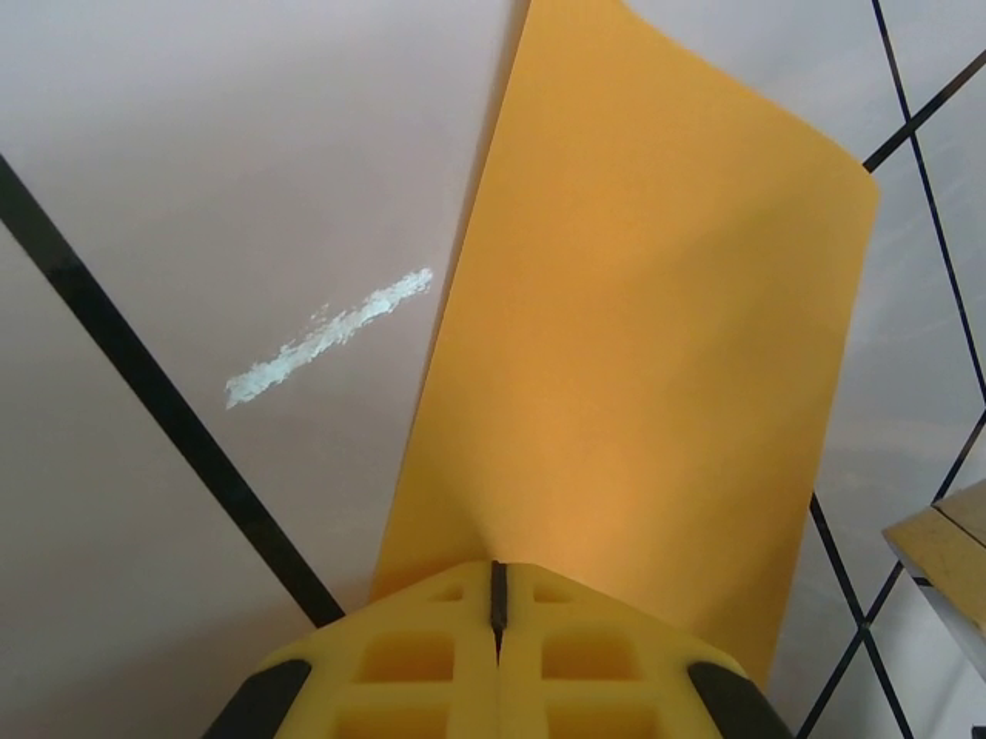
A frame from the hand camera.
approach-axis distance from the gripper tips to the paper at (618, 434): 2.7 cm
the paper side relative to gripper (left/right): right
